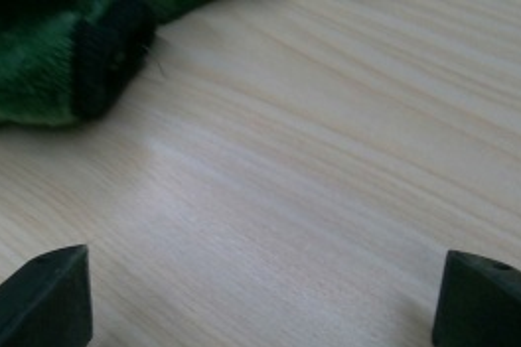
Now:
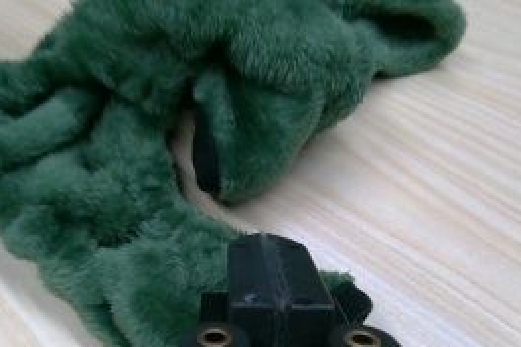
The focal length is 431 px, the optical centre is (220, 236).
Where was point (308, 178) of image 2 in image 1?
[218, 72]
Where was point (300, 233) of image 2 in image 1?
[210, 137]
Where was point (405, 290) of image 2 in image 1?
[344, 190]
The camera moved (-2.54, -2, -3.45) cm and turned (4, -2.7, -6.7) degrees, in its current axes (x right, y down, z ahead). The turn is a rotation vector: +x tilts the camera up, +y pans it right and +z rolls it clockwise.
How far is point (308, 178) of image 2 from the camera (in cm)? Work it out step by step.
In image 1: (218, 72)
Lens distortion: small
With the camera's turn undone = (218, 72) rotated by (-4, 2.7, 6.7) degrees = (255, 107)
Parallax in y = 107 − 178 = -71 px
Pixels from centre = 107 − 236 = -129 px
Depth = (focal length × move down − pixels from centre × move ahead) ÷ parallax = (431 × (-2) − (-129) × (-3.45)) ÷ (-71) = (-862 − 445.05) ÷ (-71) = -1307.05 ÷ (-71) = 18.4 cm
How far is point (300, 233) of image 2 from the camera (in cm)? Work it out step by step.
In image 1: (210, 137)
Lens distortion: small
With the camera's turn undone = (210, 137) rotated by (-4, 2.7, 6.7) degrees = (240, 169)
Parallax in y = 169 − 233 = -64 px
Pixels from centre = 169 − 236 = -67 px
Depth = (focal length × move down − pixels from centre × move ahead) ÷ parallax = (431 × (-2) − (-67) × (-3.45)) ÷ (-64) = (-862 − 231.15) ÷ (-64) = -1093.15 ÷ (-64) = 17.1 cm
